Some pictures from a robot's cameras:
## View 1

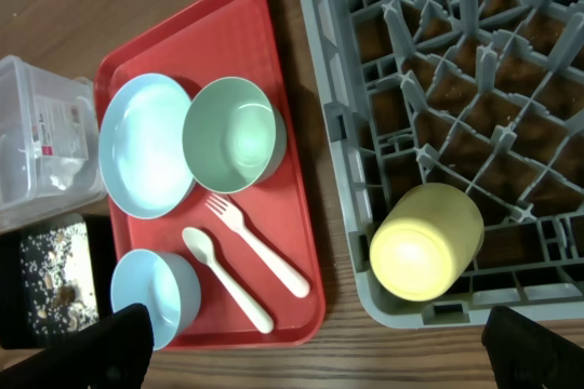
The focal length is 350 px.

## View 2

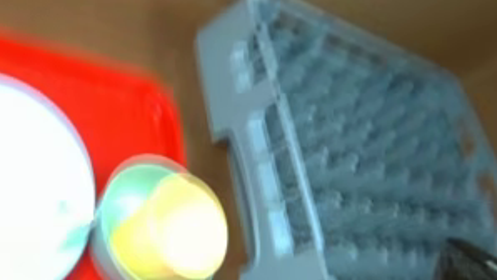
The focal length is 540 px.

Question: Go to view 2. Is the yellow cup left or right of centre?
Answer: left

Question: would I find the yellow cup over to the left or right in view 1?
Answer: right

